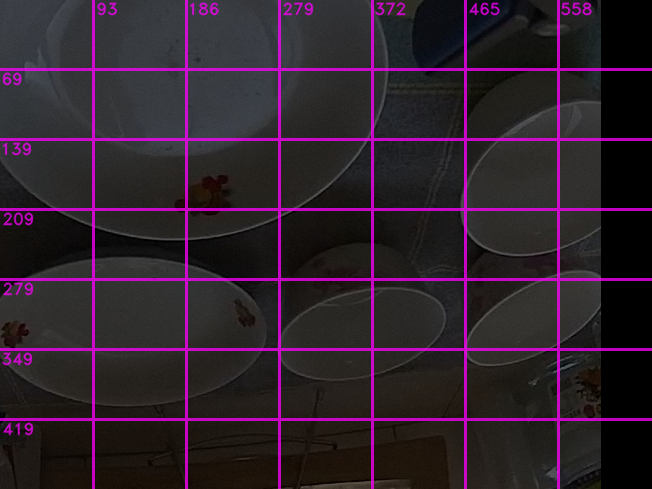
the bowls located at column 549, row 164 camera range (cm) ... 35.9
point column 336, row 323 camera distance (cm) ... 45.4
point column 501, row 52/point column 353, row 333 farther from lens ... point column 353, row 333
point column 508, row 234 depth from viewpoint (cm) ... 35.8
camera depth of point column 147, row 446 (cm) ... 62.4
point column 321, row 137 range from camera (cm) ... 31.5
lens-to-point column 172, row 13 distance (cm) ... 26.5
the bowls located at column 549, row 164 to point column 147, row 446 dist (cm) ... 47.0
